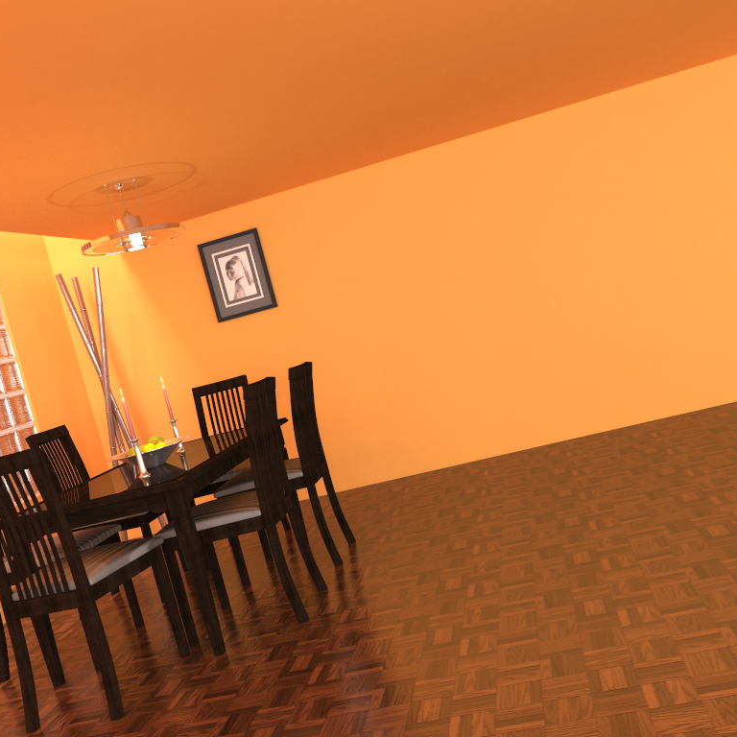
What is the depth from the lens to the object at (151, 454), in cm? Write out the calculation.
Opposite edges: (111, 459), (192, 438)
True span parallel to the image plane ≈ 31.9 cm
Span in pixels = √((192 - 111)² + (459 - 438)²) = 84 px
Focal length ≈ 850 px
Depth = focal length × true span / span in pixels = 850 × 31.9 / 84 = 322.8 cm
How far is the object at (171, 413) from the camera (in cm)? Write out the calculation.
Opposite edges: (160, 378), (184, 458)
True span parallel to the image plane ≈ 34.9 cm
Span in pixels = √((184 - 160)² + (458 - 378)²) = 84 px
Depth = focal length × true span / span in pixels = 850 × 34.9 / 84 = 353.2 cm
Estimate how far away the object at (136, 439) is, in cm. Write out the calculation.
Opposite edges: (121, 389), (146, 476)
True span parallel to the image plane ≈ 31.7 cm
Span in pixels = √((146 - 121)² + (476 - 389)²) = 91 px
Depth = focal length × true span / span in pixels = 850 × 31.7 / 91 = 296.1 cm
